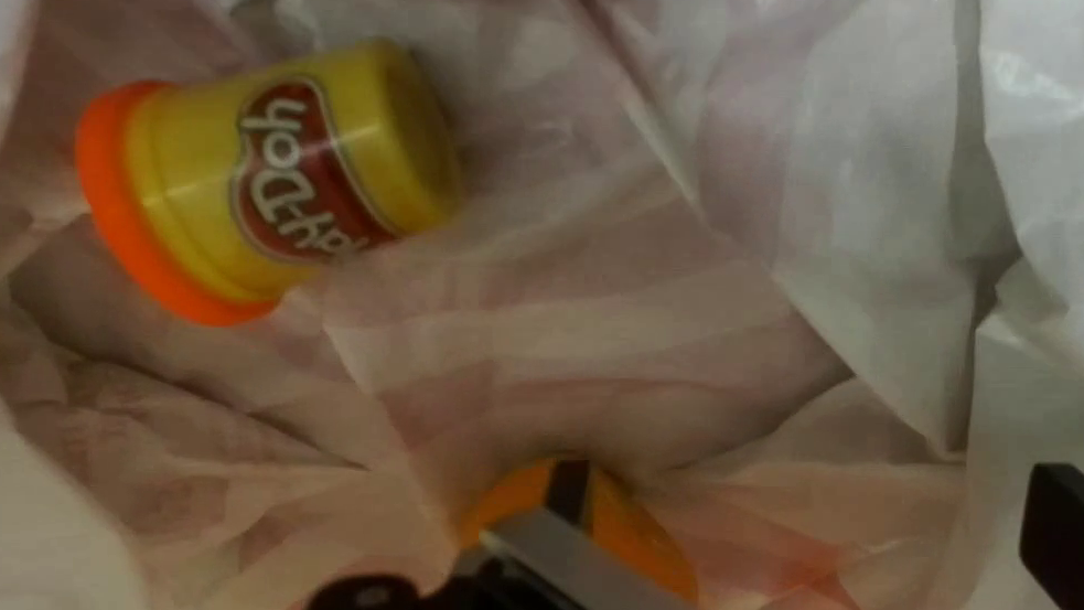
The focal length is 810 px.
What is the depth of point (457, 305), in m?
0.219
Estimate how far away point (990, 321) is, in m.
0.197
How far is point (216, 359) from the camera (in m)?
0.238
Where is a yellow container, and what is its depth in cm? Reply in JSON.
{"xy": [268, 180], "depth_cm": 15.0}
